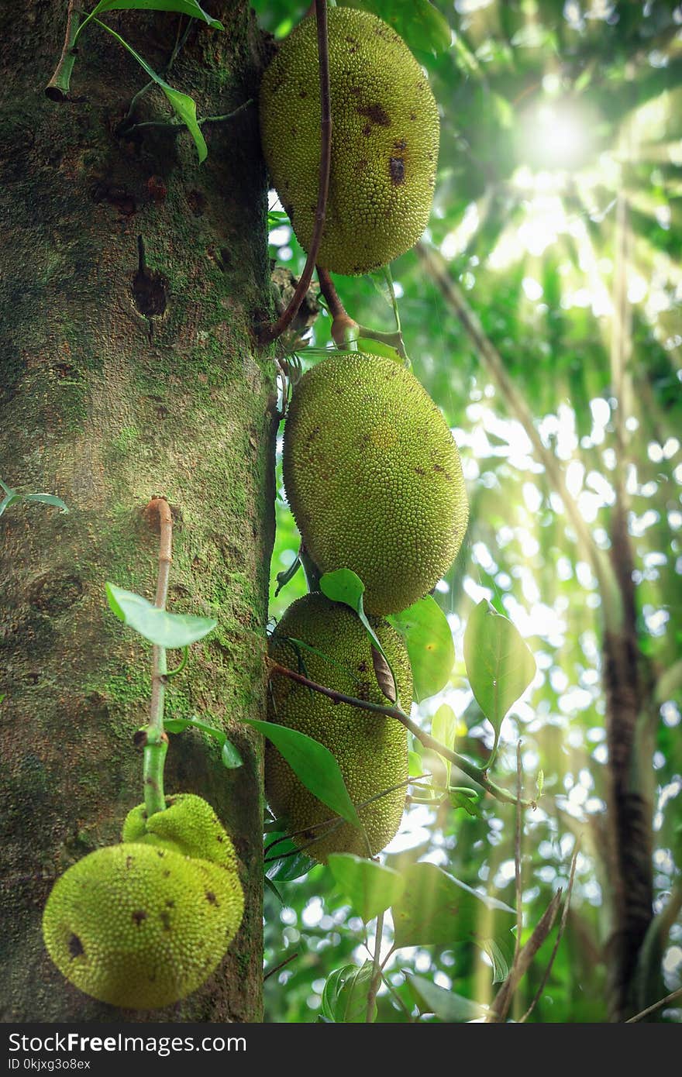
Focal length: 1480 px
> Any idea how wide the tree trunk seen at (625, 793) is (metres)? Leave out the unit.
0.097
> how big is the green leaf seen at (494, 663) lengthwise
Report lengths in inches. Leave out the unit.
7.5
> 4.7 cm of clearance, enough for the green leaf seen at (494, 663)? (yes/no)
no
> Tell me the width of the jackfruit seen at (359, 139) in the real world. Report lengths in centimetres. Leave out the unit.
22.5
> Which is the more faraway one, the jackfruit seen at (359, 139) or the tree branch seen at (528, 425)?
tree branch
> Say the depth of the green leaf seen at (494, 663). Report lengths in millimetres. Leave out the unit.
1742
